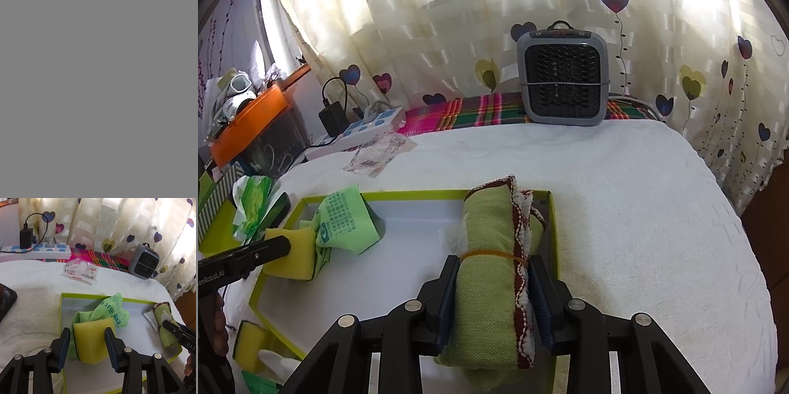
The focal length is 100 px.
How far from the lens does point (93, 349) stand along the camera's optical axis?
105mm

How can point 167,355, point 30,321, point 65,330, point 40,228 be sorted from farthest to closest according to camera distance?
point 40,228, point 167,355, point 30,321, point 65,330

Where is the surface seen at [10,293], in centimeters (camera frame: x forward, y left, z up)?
(12.7, 14.6, 0.7)

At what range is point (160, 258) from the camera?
1.592ft

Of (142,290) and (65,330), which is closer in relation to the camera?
(65,330)

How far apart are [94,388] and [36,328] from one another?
12.4 cm

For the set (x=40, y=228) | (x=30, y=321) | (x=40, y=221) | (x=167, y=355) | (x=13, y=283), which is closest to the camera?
(x=30, y=321)

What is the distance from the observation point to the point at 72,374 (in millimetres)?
104

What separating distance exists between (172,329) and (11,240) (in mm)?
577

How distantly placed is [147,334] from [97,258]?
31.7cm

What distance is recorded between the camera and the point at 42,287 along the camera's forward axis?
18.2 cm

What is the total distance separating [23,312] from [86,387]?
0.15 m

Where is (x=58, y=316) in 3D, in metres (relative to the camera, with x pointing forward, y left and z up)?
(0.157, 0.064, -0.033)

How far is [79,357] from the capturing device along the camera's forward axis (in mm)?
112

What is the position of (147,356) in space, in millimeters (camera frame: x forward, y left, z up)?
(70, -44, -51)

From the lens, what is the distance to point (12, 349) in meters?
0.09

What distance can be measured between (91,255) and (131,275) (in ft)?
0.59

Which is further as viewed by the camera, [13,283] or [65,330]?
[13,283]

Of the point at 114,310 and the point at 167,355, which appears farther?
the point at 167,355

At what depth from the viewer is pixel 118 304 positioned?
174 mm

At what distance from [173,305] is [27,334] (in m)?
0.53

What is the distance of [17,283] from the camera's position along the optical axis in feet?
0.53

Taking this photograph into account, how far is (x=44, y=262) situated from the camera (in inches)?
9.48
